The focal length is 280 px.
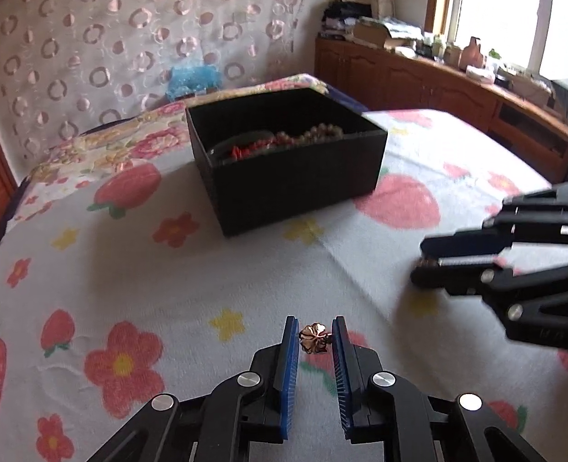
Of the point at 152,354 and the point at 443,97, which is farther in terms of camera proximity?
the point at 443,97

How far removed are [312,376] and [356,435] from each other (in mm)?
67

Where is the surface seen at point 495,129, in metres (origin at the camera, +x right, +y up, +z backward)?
(0.941, 0.497, -0.962)

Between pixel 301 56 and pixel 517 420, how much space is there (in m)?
2.350

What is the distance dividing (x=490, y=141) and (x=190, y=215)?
42.1cm

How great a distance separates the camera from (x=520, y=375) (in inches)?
4.10

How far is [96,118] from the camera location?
1519 mm

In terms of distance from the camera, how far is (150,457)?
4.2 centimetres

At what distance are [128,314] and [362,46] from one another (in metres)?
1.951

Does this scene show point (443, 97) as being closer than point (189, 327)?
No

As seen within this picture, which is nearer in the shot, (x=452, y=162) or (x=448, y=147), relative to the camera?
(x=452, y=162)

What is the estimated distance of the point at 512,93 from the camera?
3.148ft

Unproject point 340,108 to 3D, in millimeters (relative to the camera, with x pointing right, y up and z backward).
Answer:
(47, 108, -227)

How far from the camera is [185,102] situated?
118.7 cm

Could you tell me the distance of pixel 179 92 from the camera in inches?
65.10

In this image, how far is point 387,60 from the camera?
1388mm

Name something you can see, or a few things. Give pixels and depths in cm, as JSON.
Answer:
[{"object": "strawberry-print bedspread", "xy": [178, 291], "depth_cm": 15.9}, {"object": "small rose-gold flower charm", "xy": [313, 338], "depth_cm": 11.6}, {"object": "black box", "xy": [302, 182], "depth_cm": 18.4}]

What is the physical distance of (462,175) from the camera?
252mm
